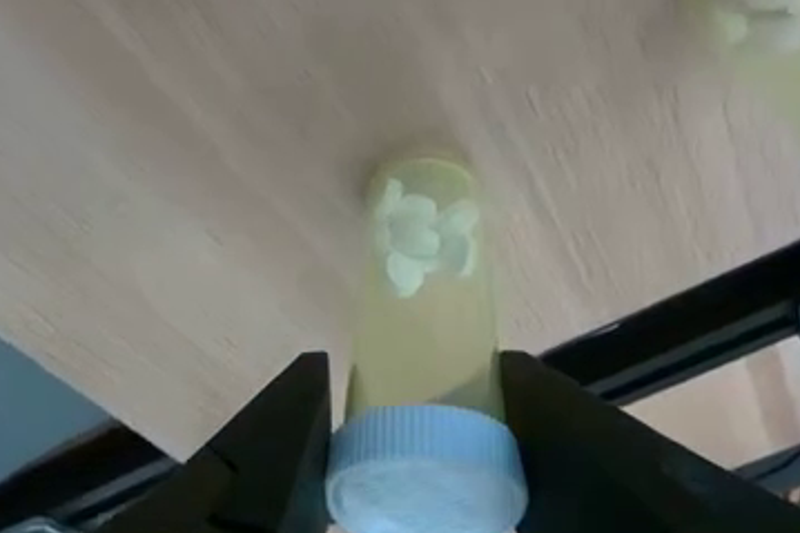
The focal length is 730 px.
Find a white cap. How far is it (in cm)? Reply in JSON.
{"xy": [426, 493], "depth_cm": 8.6}
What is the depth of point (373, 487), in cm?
8.6
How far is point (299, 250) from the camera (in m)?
0.142
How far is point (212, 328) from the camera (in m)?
0.154
